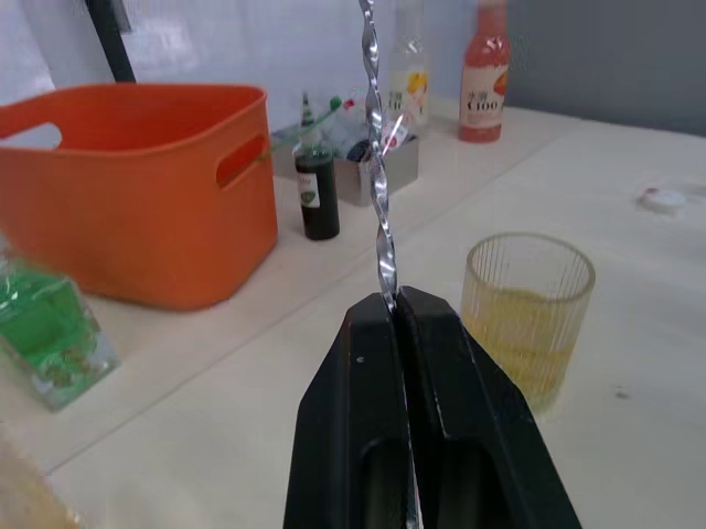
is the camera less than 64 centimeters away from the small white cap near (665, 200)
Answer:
yes
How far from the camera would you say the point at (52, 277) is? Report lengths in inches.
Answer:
11.2 inches
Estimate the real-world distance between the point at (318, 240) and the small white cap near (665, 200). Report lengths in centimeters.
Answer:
35.9 centimeters
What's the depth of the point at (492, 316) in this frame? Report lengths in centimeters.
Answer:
23.0 centimeters
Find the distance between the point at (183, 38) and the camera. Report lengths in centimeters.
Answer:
70.4 centimeters
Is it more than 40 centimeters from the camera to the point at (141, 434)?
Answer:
no
